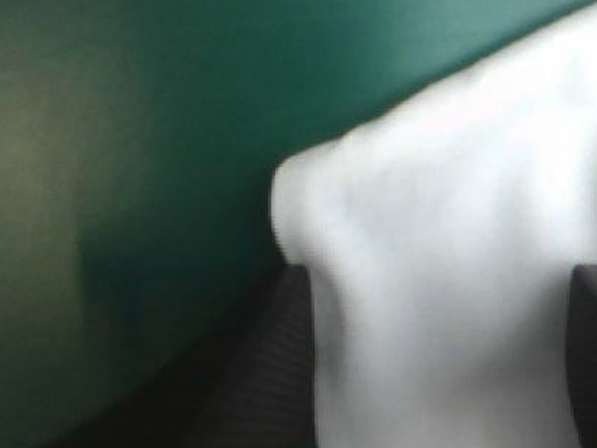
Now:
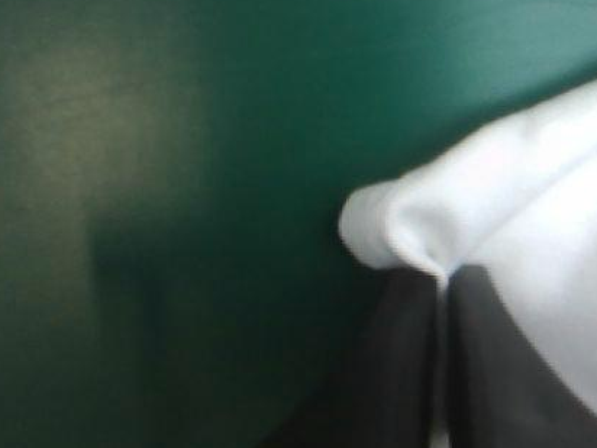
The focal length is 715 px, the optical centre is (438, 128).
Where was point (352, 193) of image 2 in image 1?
[295, 154]
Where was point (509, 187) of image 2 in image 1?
[442, 148]
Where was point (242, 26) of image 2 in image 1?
out of view
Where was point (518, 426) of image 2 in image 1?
on the gripper
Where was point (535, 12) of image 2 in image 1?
out of view
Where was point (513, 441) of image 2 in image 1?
on the gripper
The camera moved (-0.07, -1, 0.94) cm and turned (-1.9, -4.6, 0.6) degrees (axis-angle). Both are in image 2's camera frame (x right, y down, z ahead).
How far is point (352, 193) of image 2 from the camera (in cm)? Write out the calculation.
In image 1: (295, 154)
Lens distortion: small
With the camera's turn undone = (295, 154) rotated by (1.9, 4.6, -0.6) degrees = (354, 131)
Shift in y = 131 - 193 = -62 px
Pixels from centre = 131 - 128 = 3 px
Depth = (focal length × move down - pixels from centre × move ahead) / shift = (715 × (-1) - 3 × 0.94) / (-62) = (-715 - 2.82) / (-62) = -717.82 / (-62) = 11.6 cm
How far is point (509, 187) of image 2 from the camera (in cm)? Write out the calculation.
In image 1: (442, 148)
Lens distortion: small
With the camera's turn undone = (442, 148) rotated by (1.9, 4.6, -0.6) degrees = (500, 124)
Shift in y = 124 - 187 = -63 px
Pixels from centre = 124 - 128 = -4 px
Depth = (focal length × move down - pixels from centre × move ahead) / shift = (715 × (-1) - (-4) × 0.94) / (-63) = (-715 - (-3.76)) / (-63) = -711.24 / (-63) = 11.3 cm
